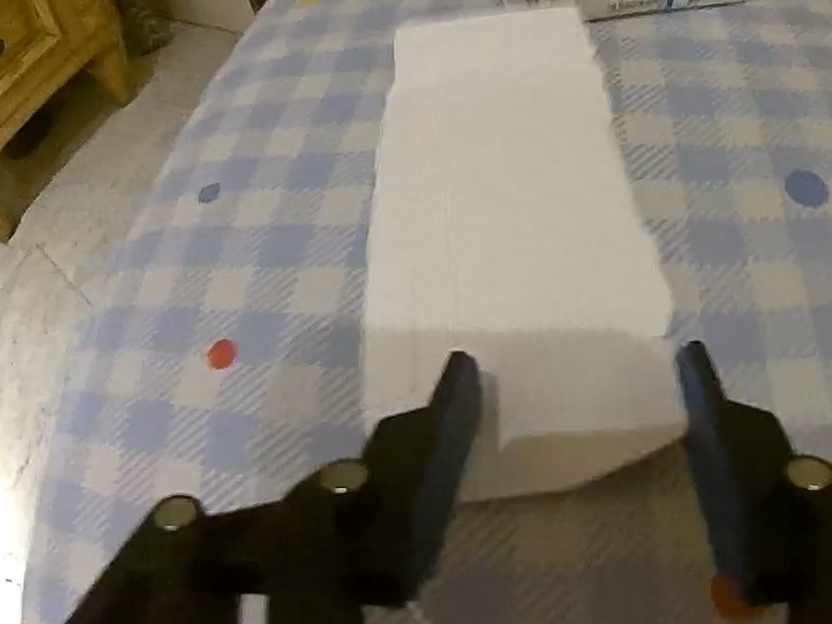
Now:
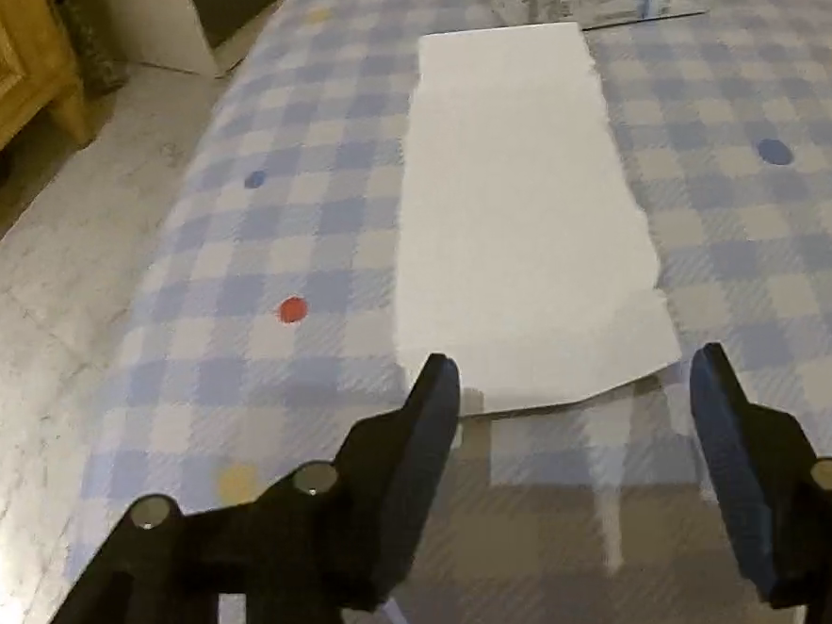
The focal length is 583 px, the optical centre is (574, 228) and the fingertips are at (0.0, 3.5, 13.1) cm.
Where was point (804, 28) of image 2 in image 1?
out of view
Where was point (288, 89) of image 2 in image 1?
[261, 84]
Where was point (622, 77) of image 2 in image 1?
[633, 81]
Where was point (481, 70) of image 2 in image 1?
[468, 68]
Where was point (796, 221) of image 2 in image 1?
[819, 279]
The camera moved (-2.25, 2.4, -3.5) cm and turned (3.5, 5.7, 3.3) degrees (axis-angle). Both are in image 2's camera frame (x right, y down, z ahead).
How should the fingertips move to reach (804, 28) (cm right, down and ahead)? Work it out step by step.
Same point in image 1: out of view, so can't triangulate
Estimated depth ≈ 28.9 cm
Right of the camera ≈ 12.6 cm
Down from the camera ≈ -11.0 cm
Offset = (right, down, depth) - fingertips = (12.6, -11.0, 28.9) - (0.0, 3.5, 13.1) = (12.6, -14.5, 15.8) cm
Is that point where the fingertips would close? no
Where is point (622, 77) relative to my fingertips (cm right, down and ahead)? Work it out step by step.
Same point in image 1: (633, 81)
Lens distortion: small
Corrected for the turn = (633, 81) rotated by (-3.5, -5.7, -3.3) degrees = (567, 117)
Disparity in x = 567 - 622 = -55 px
Pixels from centre = 567 - 574 = -7 px
Depth = (focal length × move right - pixels from centre × move ahead) / disparity = (583 × (-2.25) - (-7) × (-3.5)) / (-55) = (-1311.75 - 24.5) / (-55) = -1336.25 / (-55) = 24.3 cm
Right of the camera = (x - centre x) × depth / focal length = (622 - 574) × 24.3 / 583 = 2.0 cm
Down from the camera = (y - centre y) × depth / focal length = (77 - 228) × 24.3 / 583 = -6.3 cm
Offset = (right, down, depth) - fingertips = (2.0, -6.3, 24.3) - (0.0, 3.5, 13.1) = (2.0, -9.8, 11.2) cm
Is that point where the fingertips would close? no
